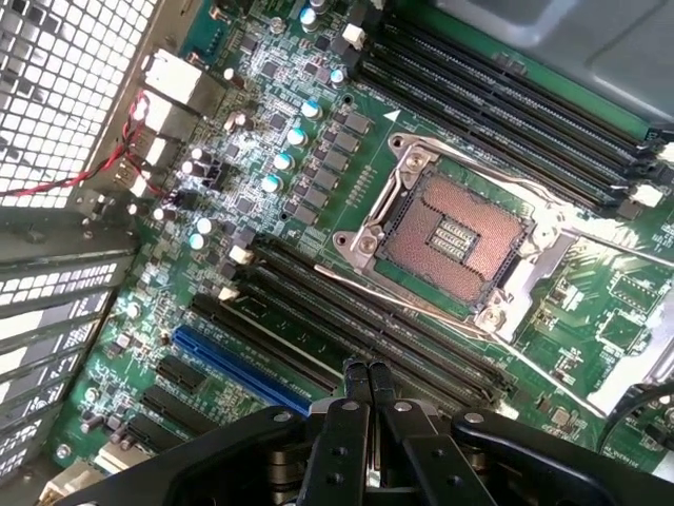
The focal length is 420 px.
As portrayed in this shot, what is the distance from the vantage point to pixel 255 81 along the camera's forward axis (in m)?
0.211

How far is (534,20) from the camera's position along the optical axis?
171 mm

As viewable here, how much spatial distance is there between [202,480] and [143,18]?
0.180 m

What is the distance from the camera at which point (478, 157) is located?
199 mm

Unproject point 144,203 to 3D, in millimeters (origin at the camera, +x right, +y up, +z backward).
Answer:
(-103, 29, -223)

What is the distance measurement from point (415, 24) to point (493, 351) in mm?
163

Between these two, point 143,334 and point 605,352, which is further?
point 143,334

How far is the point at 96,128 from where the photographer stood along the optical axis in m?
0.181

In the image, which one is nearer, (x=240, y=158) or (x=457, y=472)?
(x=457, y=472)

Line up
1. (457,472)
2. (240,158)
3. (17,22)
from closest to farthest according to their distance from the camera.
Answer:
(457,472), (17,22), (240,158)

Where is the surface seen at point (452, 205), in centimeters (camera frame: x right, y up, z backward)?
(5.6, 2.5, -20.0)

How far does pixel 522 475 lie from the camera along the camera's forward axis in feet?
0.297

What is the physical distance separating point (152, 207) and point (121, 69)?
0.072m

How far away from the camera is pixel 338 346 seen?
0.208m

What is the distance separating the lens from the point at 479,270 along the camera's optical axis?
201mm

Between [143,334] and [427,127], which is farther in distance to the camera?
[143,334]

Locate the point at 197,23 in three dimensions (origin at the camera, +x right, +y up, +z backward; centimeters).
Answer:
(-6.8, 11.5, -20.2)

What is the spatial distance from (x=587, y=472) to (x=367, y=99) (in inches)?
6.92

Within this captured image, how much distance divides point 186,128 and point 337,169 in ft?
0.264

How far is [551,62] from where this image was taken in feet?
0.614

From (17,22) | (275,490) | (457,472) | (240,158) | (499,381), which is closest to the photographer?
(457,472)

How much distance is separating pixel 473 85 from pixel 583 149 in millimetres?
58

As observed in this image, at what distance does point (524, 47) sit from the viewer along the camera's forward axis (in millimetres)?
189
